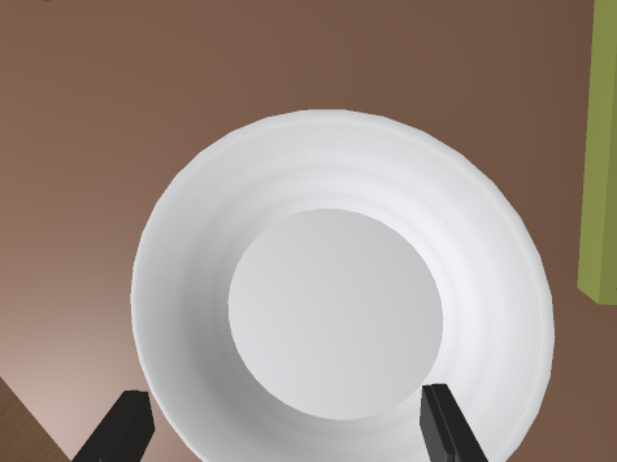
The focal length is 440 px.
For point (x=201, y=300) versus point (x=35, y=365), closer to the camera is point (x=201, y=300).
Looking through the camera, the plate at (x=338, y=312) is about 7.0 inches away.
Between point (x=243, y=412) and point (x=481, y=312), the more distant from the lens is point (x=243, y=412).
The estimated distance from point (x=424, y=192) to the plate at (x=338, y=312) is 2.3 inches.
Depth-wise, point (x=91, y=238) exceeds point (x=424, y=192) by 2.2 inches.
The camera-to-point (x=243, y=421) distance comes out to 7.4 inches.
